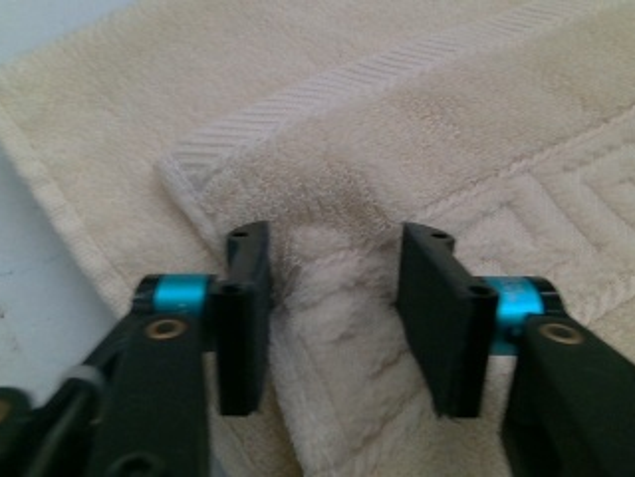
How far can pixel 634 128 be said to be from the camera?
5.75 inches

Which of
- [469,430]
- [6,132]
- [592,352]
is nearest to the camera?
[592,352]

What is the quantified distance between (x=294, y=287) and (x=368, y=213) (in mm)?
28

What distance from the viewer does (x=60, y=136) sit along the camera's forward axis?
11.6 cm

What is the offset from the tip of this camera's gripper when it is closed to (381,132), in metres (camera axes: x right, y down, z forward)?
(0.016, -0.039, 0.016)

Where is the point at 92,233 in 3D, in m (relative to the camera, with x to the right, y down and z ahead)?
(-0.053, -0.001, 0.099)

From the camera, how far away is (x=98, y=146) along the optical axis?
11.7cm

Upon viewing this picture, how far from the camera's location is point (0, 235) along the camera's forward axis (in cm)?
11.9

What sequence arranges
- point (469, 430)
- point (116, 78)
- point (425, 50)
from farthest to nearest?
point (425, 50), point (116, 78), point (469, 430)

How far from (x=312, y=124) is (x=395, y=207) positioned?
0.119 ft

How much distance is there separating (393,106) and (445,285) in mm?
78

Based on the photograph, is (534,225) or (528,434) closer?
(528,434)

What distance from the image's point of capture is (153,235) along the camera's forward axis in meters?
0.102

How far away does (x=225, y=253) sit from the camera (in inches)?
3.92

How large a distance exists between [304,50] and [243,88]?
0.100ft

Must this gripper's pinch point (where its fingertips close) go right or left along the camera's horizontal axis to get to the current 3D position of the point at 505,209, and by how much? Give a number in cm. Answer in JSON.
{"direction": "right", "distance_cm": 4.7}

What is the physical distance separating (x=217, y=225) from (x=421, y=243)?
48mm

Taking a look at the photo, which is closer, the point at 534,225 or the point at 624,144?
the point at 534,225

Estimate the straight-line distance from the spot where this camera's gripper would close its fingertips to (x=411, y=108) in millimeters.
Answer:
61

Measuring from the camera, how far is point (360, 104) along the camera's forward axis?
0.136 meters

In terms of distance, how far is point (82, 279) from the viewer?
0.349ft

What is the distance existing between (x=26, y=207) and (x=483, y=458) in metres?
0.133

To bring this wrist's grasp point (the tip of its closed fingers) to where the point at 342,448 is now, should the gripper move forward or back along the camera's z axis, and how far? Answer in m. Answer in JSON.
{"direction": "back", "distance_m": 0.030}

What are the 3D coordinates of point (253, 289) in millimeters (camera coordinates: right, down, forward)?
(-11, 9, 72)

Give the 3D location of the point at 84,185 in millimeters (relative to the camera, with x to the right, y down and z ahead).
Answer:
(-60, -13, 107)

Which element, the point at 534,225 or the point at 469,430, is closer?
the point at 469,430

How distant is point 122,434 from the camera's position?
0.047 m
